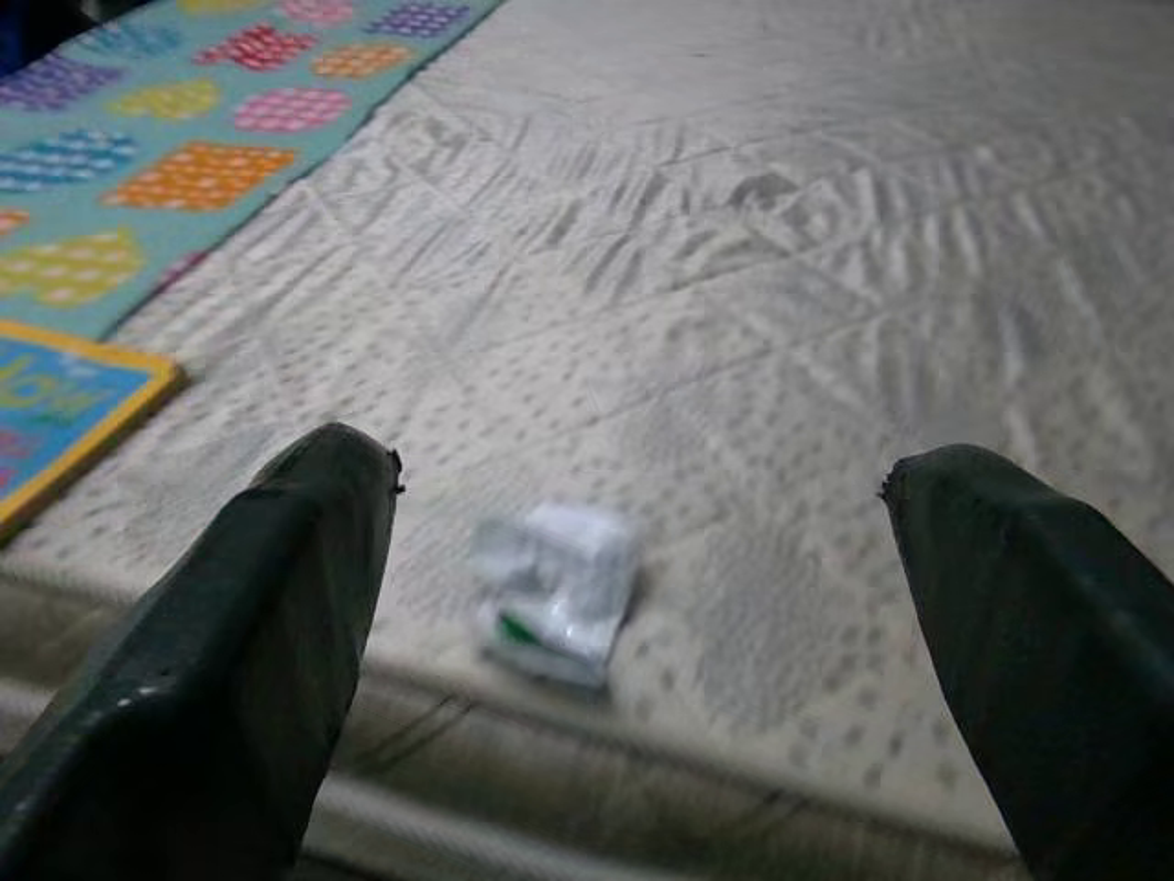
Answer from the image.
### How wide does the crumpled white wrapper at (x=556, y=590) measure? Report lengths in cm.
I'd put it at 7.5 cm.

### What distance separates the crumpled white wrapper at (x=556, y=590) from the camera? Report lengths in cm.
About 32.0 cm from the camera.

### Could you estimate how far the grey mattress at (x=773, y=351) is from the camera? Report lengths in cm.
Approximately 48.1 cm.

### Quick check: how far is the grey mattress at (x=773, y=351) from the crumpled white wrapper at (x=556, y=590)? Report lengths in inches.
The distance is about 9.5 in.

